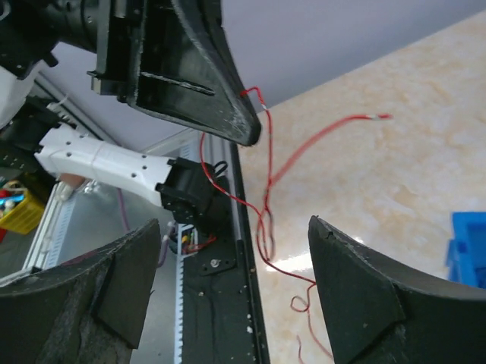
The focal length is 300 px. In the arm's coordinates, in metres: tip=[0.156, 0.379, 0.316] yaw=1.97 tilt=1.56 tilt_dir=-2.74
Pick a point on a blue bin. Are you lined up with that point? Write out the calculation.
Blue bin: at (466, 254)
Going straight down, the gripper lands at: (335, 342)
Gap right in the image ≈ 0.141 m
Gap up in the image ≈ 0.037 m
Image right, in the arm's axes = (cos(yaw), sin(yaw)) = (cos(1.97), sin(1.97)) = (-0.389, 0.921)
Image up, in the arm's axes = (-sin(yaw), cos(yaw)) = (-0.921, -0.389)
Move = gap right × image right + gap up × image up = 0.141 × (-0.389, 0.921) + 0.037 × (-0.921, -0.389) = (-0.089, 0.115) m
Target = tip + move = (0.156, 0.379) + (-0.089, 0.115) = (0.067, 0.494) m
Distance to move = √((-0.089)² + 0.115²) = 0.145 m
Lined up (within 0.02 m)? 0.145 ≥ 0.02, so no
